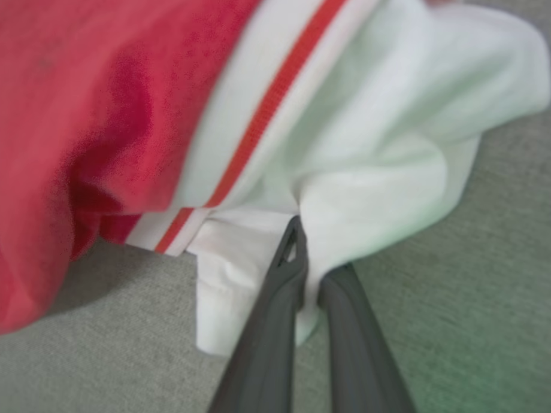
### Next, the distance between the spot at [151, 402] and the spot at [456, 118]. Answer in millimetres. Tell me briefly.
The spot at [151, 402] and the spot at [456, 118] are 148 mm apart.

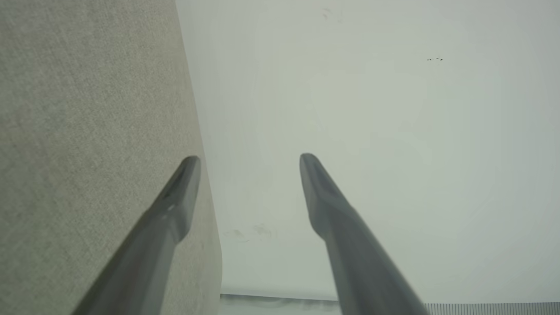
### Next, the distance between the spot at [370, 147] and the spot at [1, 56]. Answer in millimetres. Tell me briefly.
The spot at [370, 147] and the spot at [1, 56] are 732 mm apart.

